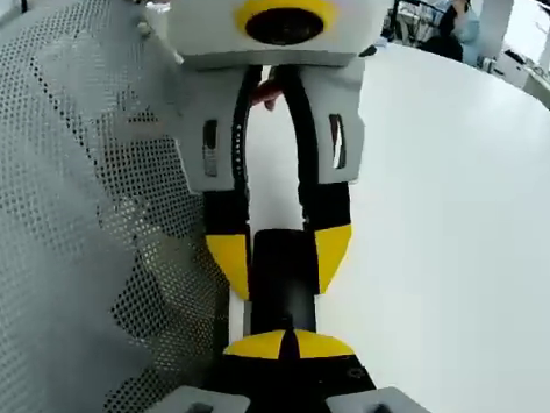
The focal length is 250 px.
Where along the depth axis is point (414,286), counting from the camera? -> 6.0 in
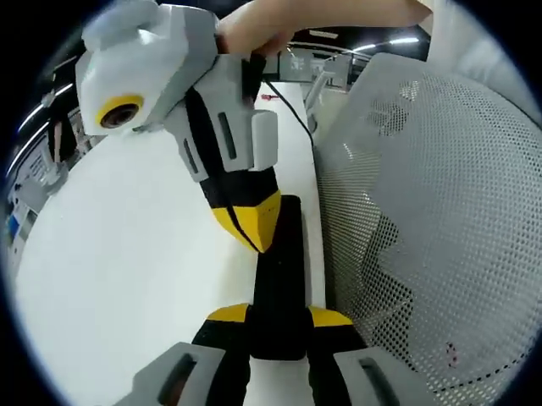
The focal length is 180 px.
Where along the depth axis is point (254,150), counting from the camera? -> 3.3 in
